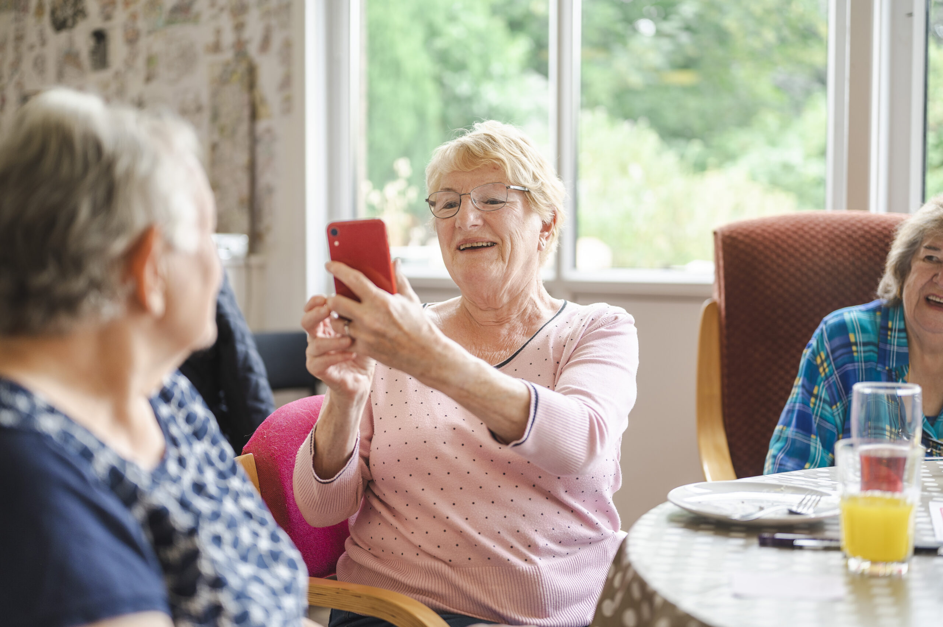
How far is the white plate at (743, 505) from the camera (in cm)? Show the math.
Edge pixels: (668, 499), (839, 507)
Physical size ≈ 23.1 cm
Apparent size = √((839 − 668)² + (507 − 499)²) = 171 px
Focal length ≈ 810 px
Depth = focal length × physical size / apparent size = 810 × 23.1 / 171 = 109.4 cm
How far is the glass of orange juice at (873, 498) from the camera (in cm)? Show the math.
Edge pixels: (879, 442), (867, 574)
Physical size ≈ 14.4 cm
Apparent size = √((879 − 867)² + (574 − 442)²) = 133 px
Depth = focal length × physical size / apparent size = 810 × 14.4 / 133 = 87.7 cm
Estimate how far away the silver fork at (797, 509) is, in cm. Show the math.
Edge pixels: (739, 521), (821, 495)
Physical size ≈ 11.1 cm
Apparent size = √((821 − 739)² + (521 − 495)²) = 86 px
Depth = focal length × physical size / apparent size = 810 × 11.1 / 86 = 104.5 cm
